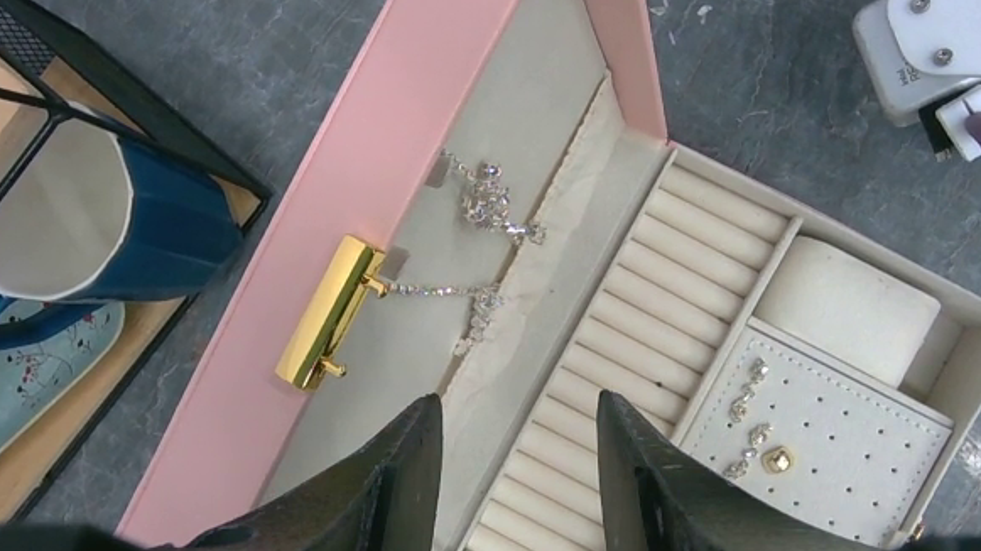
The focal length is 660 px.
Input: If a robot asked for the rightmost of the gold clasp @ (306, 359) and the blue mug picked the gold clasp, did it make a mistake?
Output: No.
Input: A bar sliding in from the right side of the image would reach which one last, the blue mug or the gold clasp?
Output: The blue mug.
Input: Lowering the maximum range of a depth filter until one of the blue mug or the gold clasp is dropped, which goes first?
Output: The blue mug.
